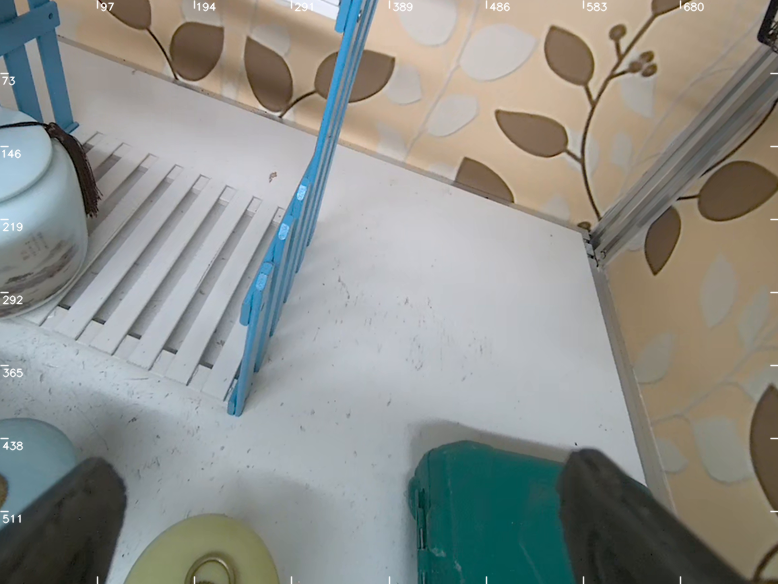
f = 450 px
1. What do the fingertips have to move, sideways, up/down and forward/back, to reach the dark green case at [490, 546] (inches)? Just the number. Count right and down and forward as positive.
[4.0, 8.9, 4.7]
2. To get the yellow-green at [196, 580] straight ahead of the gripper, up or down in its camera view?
down
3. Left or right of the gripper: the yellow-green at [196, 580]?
left
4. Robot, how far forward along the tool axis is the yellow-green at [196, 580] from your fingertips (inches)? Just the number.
2.5
